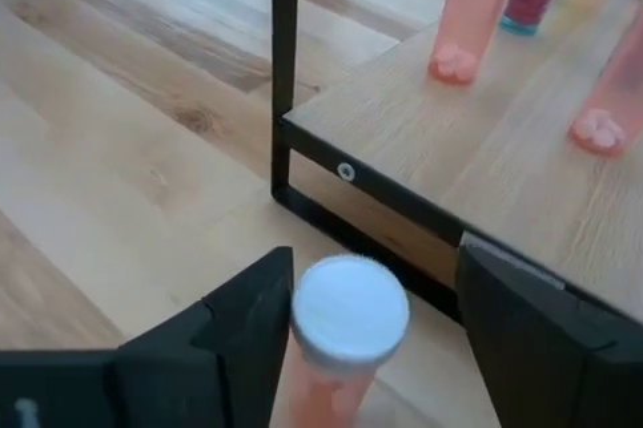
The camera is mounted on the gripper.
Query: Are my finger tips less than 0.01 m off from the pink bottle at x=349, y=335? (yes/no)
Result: no
